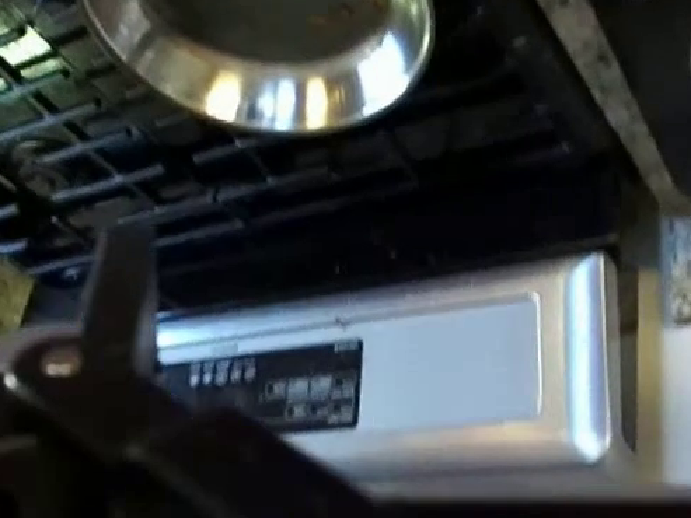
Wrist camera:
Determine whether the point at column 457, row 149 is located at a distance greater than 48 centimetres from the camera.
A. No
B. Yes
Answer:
B. Yes
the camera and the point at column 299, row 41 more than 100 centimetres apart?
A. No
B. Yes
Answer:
A. No
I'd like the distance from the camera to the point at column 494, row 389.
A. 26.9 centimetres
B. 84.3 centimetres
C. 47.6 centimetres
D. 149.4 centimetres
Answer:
B. 84.3 centimetres
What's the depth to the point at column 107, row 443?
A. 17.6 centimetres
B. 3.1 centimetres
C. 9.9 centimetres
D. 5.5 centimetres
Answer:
C. 9.9 centimetres
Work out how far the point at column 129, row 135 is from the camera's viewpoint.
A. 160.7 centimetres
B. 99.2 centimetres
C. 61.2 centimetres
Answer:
B. 99.2 centimetres
